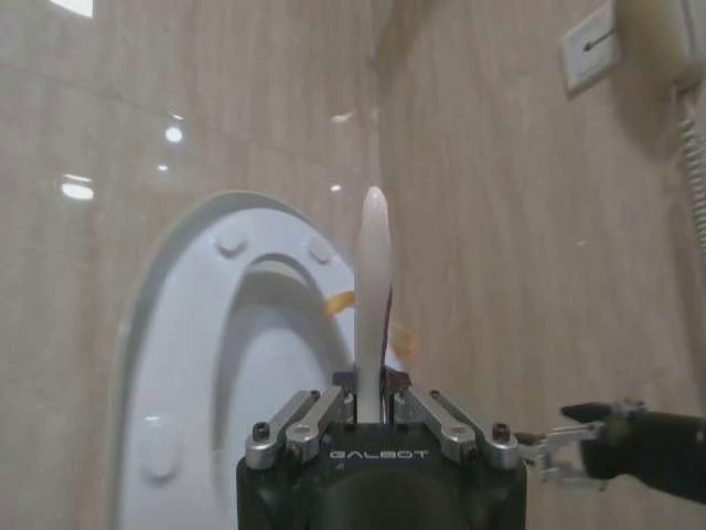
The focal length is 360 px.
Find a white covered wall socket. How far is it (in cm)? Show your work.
Position in the image: (591, 44)
Opposite edges: (577, 27), (608, 71)
Apparent size = √((608 - 577)² + (71 - 27)²) = 54 px
Real size ≈ 9.2 cm
Distance from the camera = focal length × real size / apparent size = 360 × 9.2 / 54 = 61.3 cm
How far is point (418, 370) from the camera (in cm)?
96.3
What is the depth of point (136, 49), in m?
0.76
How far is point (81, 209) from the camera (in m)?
0.64
